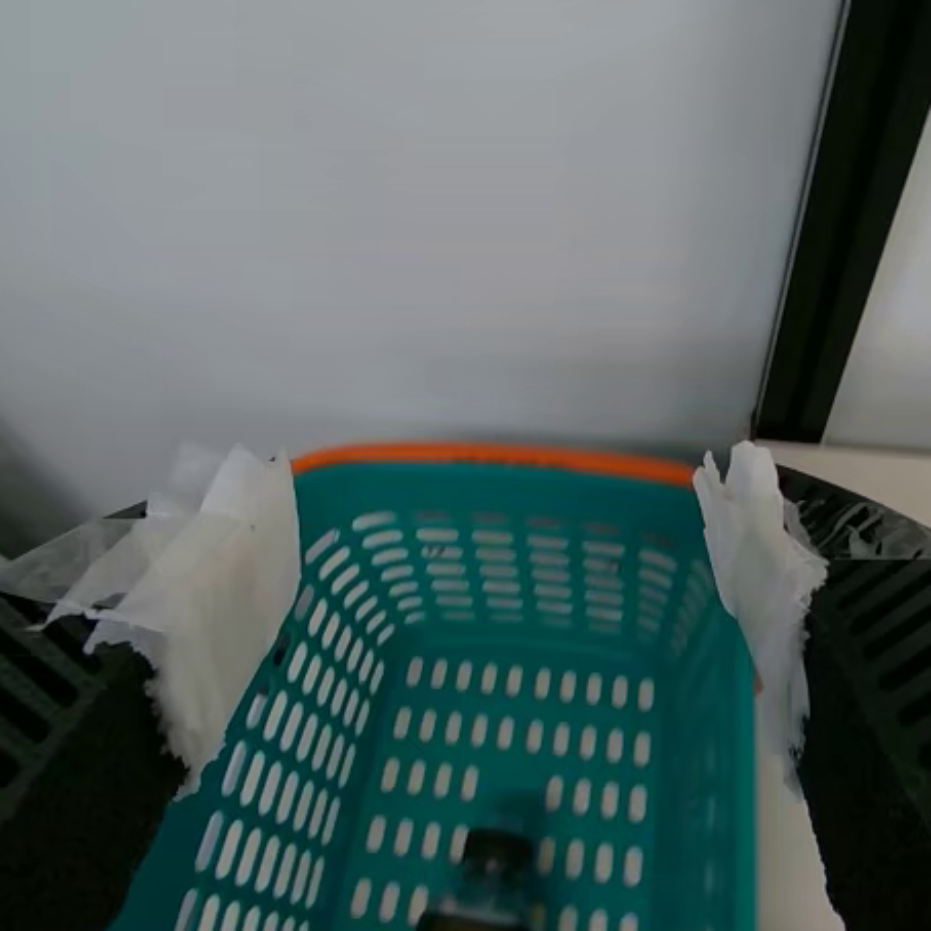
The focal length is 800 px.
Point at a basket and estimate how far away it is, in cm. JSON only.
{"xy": [507, 626], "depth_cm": 52.8}
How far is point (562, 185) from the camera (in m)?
0.437
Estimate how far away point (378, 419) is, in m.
0.624
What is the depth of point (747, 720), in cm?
33.5
